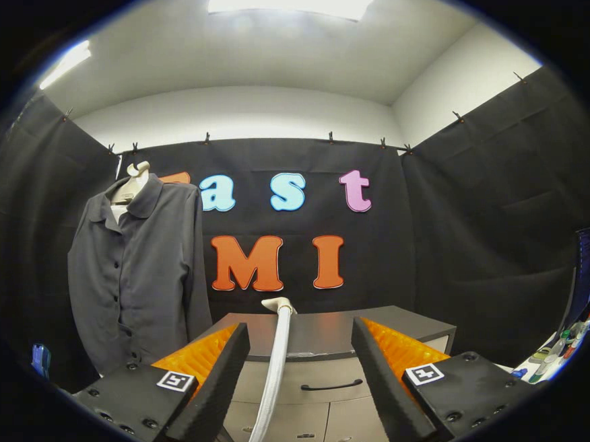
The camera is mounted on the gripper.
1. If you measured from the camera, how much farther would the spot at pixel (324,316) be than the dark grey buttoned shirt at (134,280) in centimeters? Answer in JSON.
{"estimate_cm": 17.6}
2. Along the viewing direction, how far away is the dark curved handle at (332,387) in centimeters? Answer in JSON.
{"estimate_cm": 28.8}
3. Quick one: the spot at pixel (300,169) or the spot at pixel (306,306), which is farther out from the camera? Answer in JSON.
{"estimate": "spot at pixel (300,169)"}
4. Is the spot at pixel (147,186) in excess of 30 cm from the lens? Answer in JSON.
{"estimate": true}
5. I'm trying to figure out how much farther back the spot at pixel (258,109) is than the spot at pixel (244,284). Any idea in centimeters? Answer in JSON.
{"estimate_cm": 109.0}
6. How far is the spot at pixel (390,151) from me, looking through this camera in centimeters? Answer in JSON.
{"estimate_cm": 149.0}
